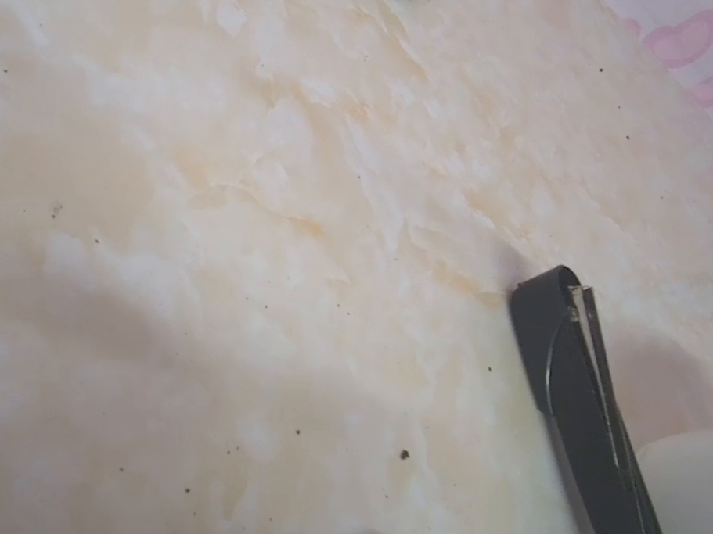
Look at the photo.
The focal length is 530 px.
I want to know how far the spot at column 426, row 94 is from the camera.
31.3 centimetres
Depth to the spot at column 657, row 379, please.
39.2 centimetres
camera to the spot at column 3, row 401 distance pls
12.1 centimetres
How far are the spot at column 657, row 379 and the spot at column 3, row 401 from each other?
38.8 centimetres
